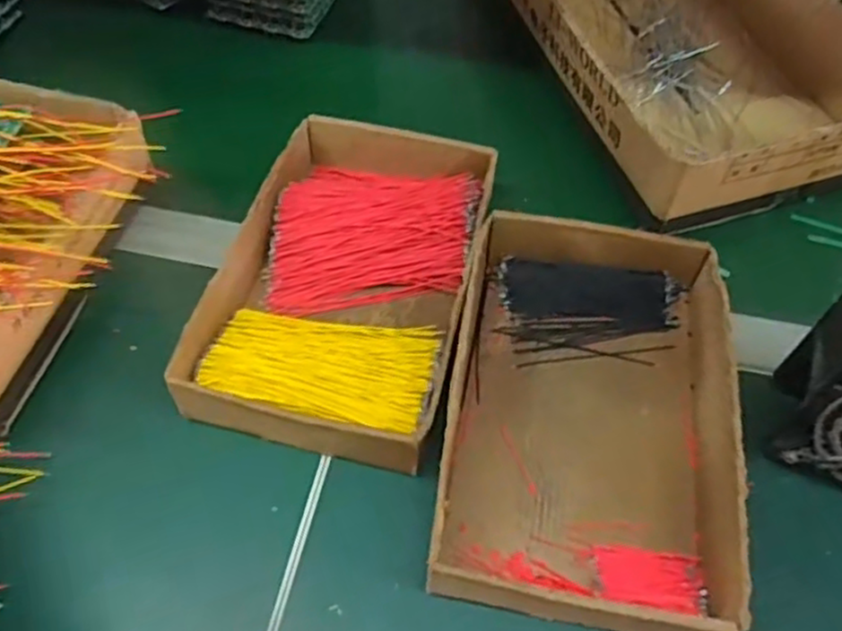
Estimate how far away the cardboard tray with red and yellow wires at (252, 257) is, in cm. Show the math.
Edge pixels: (369, 123), (288, 444)
Physical span ≈ 21.2 cm
Apparent span = √((369 − 288)² + (444 − 123)²) = 331 px
Focal length ≈ 700 px
Depth = focal length × physical span ÷ apparent span = 700 × 21.2 ÷ 331 = 44.8 cm
